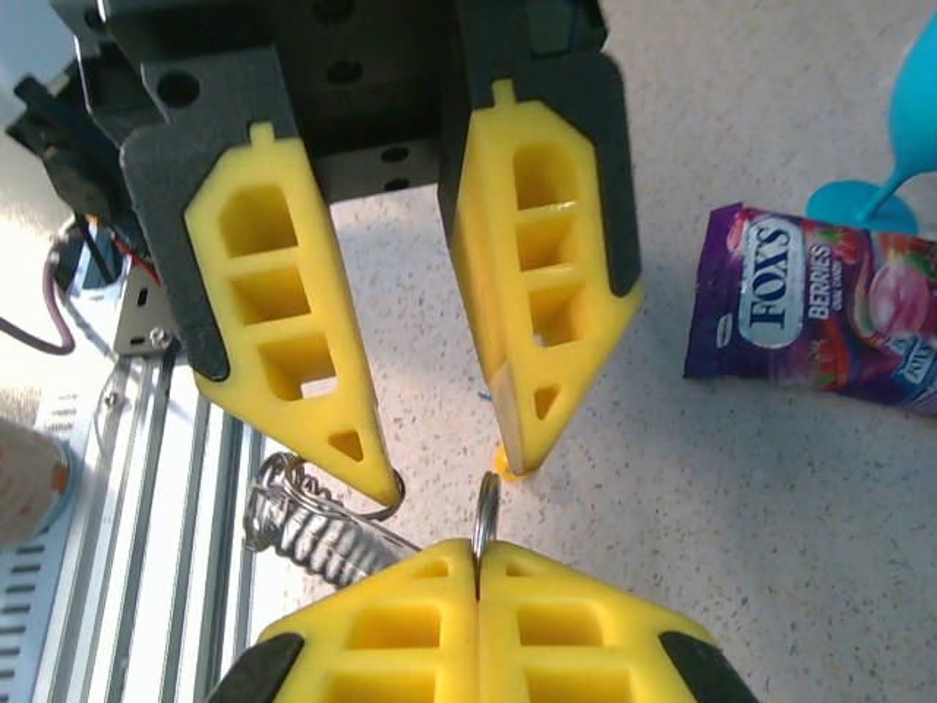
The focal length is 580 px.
What advance is still needed to bring the fingertips level with the purple sweet packet @ x=808, y=303? I need it in millimeters. No need to be exact. Spell it out.
=> two hundred sixty millimetres
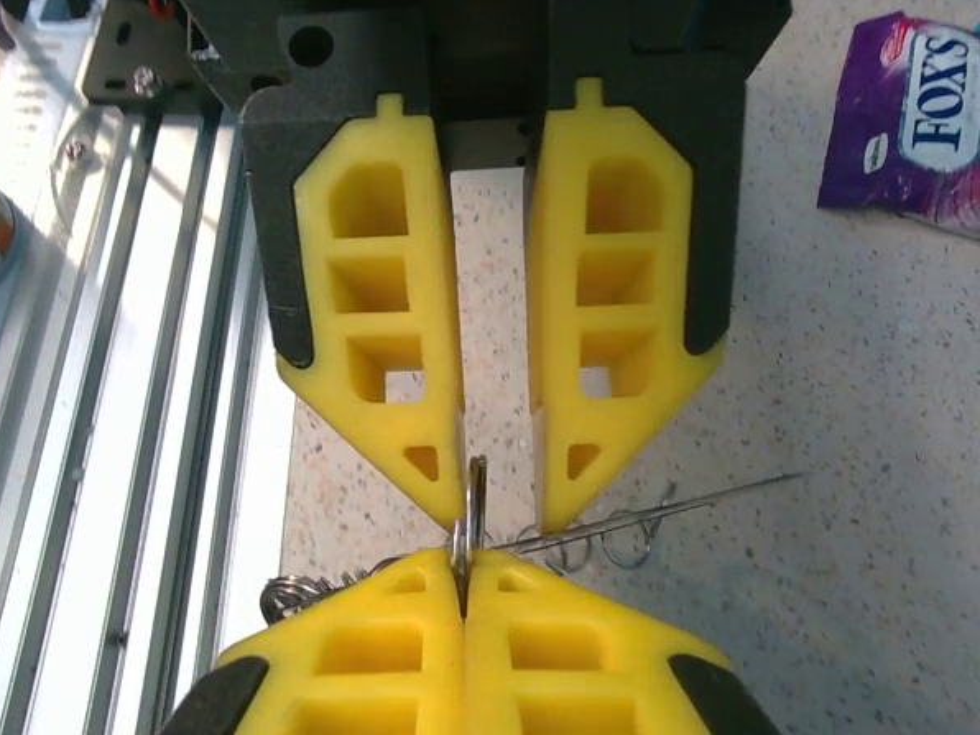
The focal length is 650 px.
What advance is still needed to bring the fingertips level with the purple candy bag @ x=905, y=135? I need it in millimeters. No need to be exact. Spell it out.
=> two hundred sixty-three millimetres
